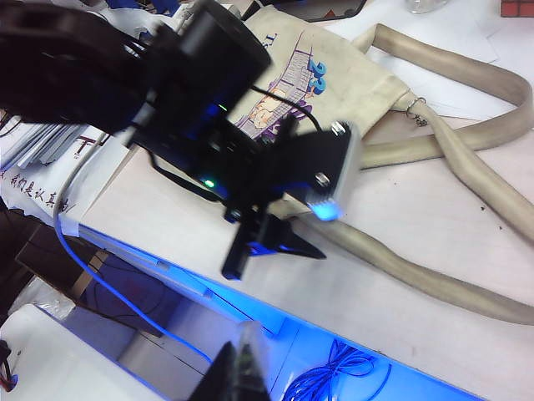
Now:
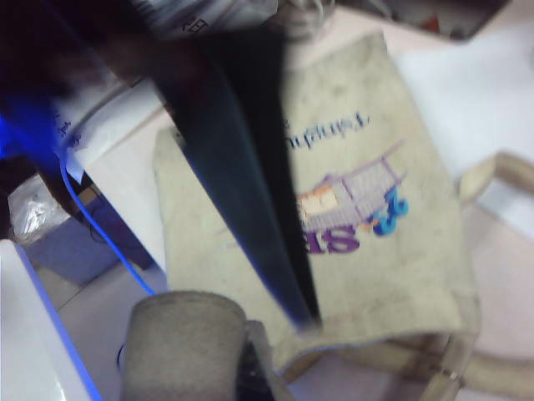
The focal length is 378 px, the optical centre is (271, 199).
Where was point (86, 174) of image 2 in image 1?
[81, 225]
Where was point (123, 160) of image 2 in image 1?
[111, 202]
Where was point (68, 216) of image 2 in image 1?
[72, 307]
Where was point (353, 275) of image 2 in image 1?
hidden
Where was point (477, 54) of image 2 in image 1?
[368, 17]
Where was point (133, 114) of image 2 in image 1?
[109, 164]
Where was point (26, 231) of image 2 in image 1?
[36, 336]
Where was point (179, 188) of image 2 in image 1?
[167, 201]
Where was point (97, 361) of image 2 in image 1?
out of view
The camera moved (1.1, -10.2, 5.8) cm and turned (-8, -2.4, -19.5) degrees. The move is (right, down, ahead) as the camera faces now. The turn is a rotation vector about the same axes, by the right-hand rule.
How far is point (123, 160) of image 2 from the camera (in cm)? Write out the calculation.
Match in image 1: (111, 202)
Lens distortion: small
Corrected for the turn = (111, 202) rotated by (8, 2.4, 19.5) degrees = (143, 99)
Disparity in y = 99 − 160 = -61 px
Pixels from centre = 99 − 199 = -100 px
Depth = (focal length × move down − pixels from centre × move ahead) / disparity = (378 × (-10.2) − (-100) × 5.8) / (-61) = (-3855.6 − (-580)) / (-61) = -3275.6 / (-61) = 53.7 cm
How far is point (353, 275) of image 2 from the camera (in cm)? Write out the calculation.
Match in image 1: hidden, so can't triangulate
Estimated depth ≈ 35.1 cm
